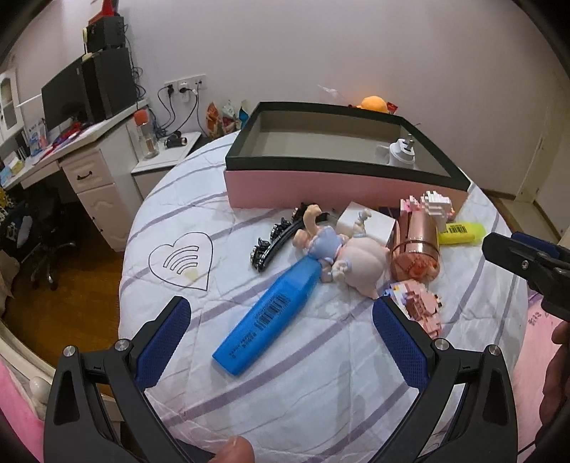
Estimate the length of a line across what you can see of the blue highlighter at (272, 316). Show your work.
Real size ≈ 2.6 cm
Edge pixels: (256, 302), (285, 327)
Size in the image = √((285 − 256)² + (327 − 302)²) = 38 px
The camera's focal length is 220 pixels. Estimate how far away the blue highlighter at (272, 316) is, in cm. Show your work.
Depth = focal length × real size / size in the image = 220 × 2.6 / 38 = 15.1 cm
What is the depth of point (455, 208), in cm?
20.9
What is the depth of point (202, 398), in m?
0.107
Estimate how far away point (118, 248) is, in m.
1.061
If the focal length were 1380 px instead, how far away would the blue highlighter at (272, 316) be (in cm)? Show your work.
Depth = focal length × real size / size in the image = 1380 × 2.6 / 38 = 94.4 cm
